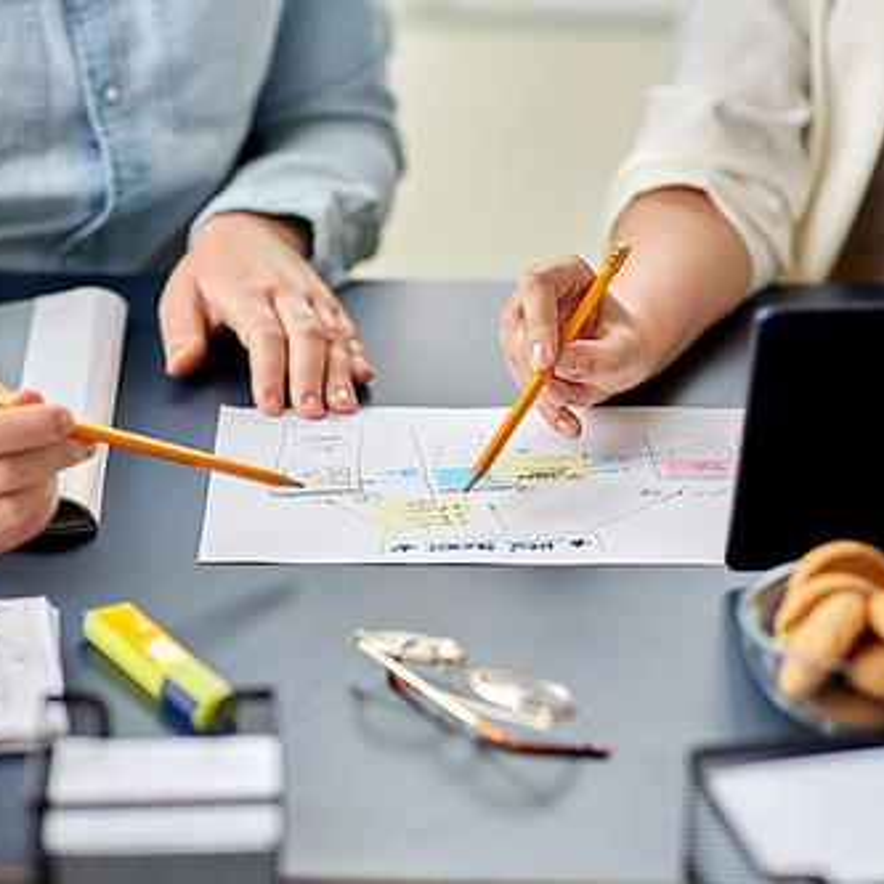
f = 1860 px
- Say how far the glass bowl located at (842, 675) is from the pen located at (171, 452). Measure in cm. Number only.
= 37
- For this image, is the camera closer to pixel (683, 370) or not, when compared with the pen located at (171, 452)? Return a boolean.
= False
- is the wooden pencil located at (548, 372) further away than 250 cm from cam
Return a boolean.
= False
